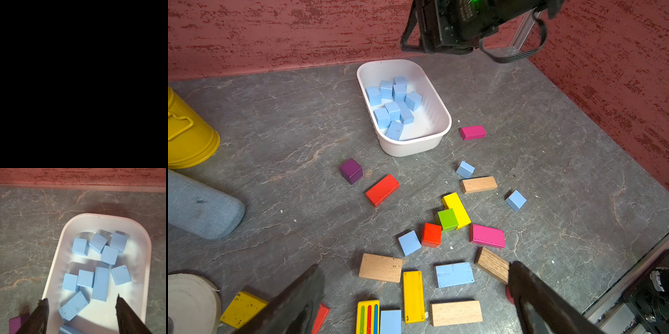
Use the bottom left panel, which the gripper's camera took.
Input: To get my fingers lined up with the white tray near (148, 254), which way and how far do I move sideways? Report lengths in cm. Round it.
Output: 11 centimeters right
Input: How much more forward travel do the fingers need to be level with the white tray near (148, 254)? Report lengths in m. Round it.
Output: 0.10 meters
